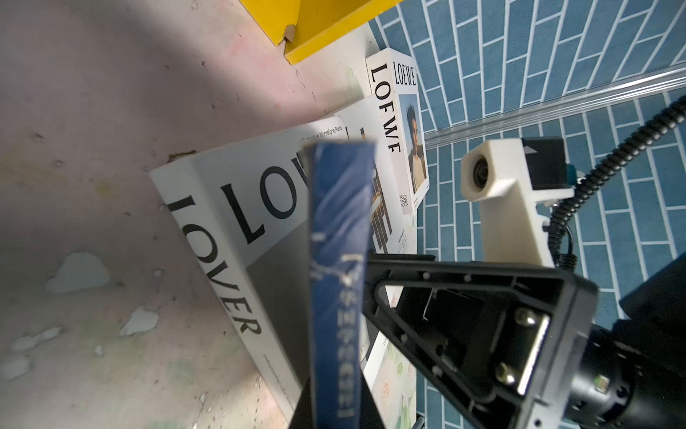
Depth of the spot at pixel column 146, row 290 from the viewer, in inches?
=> I'd estimate 5.2 inches.
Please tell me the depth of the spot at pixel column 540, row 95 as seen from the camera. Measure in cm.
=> Maybe 59.2 centimeters.
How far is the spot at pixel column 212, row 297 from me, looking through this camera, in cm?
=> 16.4 centimeters or so.
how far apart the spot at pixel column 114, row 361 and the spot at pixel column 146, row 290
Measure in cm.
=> Close to 3.3 centimeters.
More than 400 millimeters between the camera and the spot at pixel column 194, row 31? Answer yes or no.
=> No
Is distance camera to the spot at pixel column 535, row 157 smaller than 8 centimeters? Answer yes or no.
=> No
